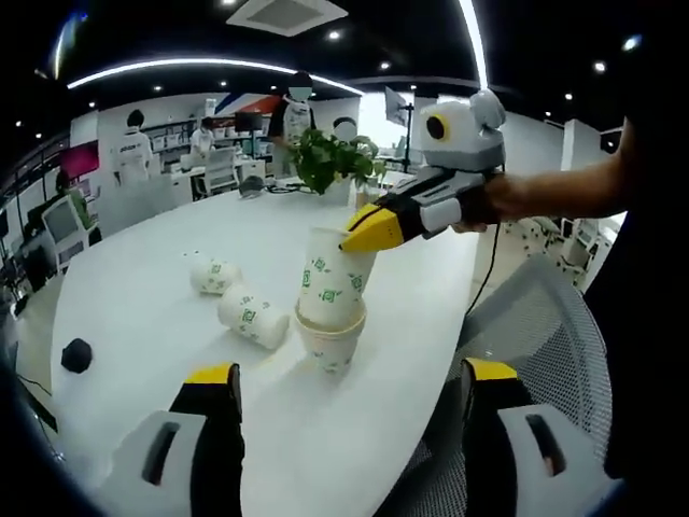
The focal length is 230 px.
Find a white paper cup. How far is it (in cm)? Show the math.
Pixel: (334, 349)
Edge pixels: (302, 339), (359, 336)
Size in pixels = √((359 − 302)² + (339 − 336)²) = 57 px
Physical size ≈ 5.7 cm
Distance from the camera = focal length × physical size / size in pixels = 230 × 5.7 / 57 = 23.0 cm
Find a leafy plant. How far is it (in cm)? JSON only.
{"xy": [324, 158], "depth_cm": 72.8}
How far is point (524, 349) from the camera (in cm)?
21.3
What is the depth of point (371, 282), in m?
0.434
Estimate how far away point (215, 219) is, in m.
0.707
